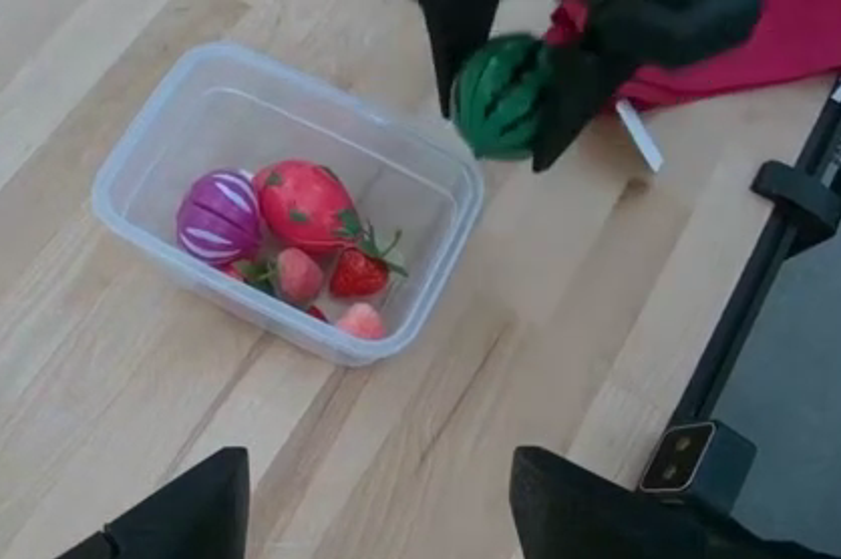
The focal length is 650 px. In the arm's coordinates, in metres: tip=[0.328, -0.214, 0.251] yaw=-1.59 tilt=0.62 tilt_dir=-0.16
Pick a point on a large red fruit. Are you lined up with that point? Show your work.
Large red fruit: at (306, 202)
Spot straight below the gripper: (300, 523)
Error right in the image ≈ 0.000 m
Error up in the image ≈ 0.170 m
Image right, in the arm's axes = (cos(yaw), sin(yaw)) = (cos(-1.59), sin(-1.59)) = (-0.019, -1.000)
Image up, in the arm's axes = (-sin(yaw), cos(yaw)) = (1.000, -0.019)
Move = error right × image right + error up × image up = 0.000 × (-0.019, -1.000) + 0.170 × (1.000, -0.019) = (0.170, -0.003) m
Goal = tip + move = (0.328, -0.214) + (0.170, -0.003) = (0.498, -0.217) m
Distance to move = √(0.170² + (-0.003)²) = 0.170 m
Lined up (within 0.02 m)? 0.170 ≥ 0.02, so no
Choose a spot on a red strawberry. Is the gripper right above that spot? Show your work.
Red strawberry: at (302, 280)
Spot straight below the gripper: (300, 523)
Error right in the image ≈ -0.001 m
Error up in the image ≈ 0.134 m
Image right, in the arm's axes = (cos(yaw), sin(yaw)) = (cos(-1.59), sin(-1.59)) = (-0.019, -1.000)
Image up, in the arm's axes = (-sin(yaw), cos(yaw)) = (1.000, -0.019)
Move = error right × image right + error up × image up = -0.001 × (-0.019, -1.000) + 0.134 × (1.000, -0.019) = (0.134, -0.002) m
Goal = tip + move = (0.328, -0.214) + (0.134, -0.002) = (0.462, -0.216) m
Distance to move = √(0.134² + (-0.002)²) = 0.134 m
Lined up (within 0.02 m)? 0.134 ≥ 0.02, so no
